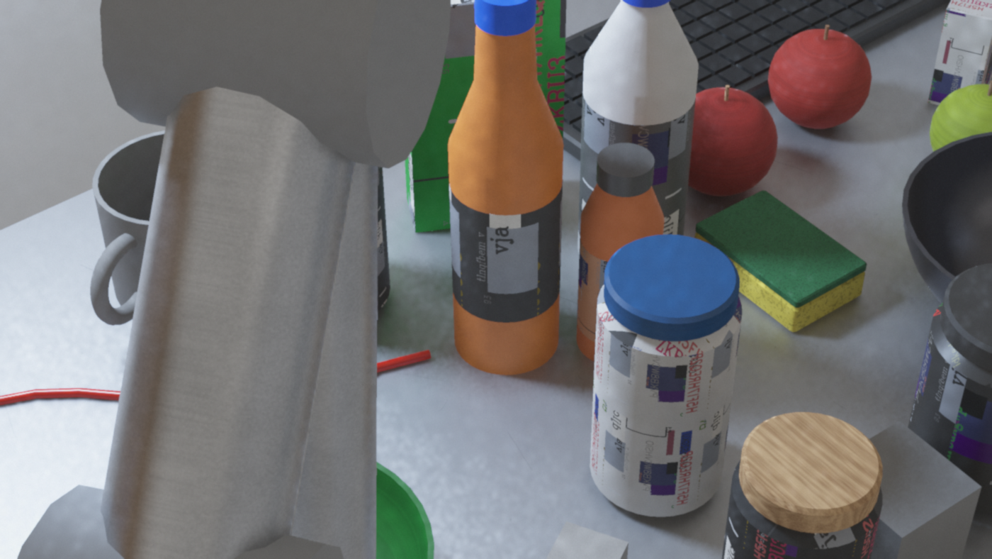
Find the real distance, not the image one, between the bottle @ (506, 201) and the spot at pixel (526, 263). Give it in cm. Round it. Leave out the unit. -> 5
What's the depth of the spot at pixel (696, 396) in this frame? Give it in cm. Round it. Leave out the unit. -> 78
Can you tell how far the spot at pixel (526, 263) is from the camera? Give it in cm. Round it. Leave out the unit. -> 87
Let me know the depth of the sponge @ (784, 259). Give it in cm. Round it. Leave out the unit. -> 96
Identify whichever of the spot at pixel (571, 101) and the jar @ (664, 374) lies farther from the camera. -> spot at pixel (571, 101)
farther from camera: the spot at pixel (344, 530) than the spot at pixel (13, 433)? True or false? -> false
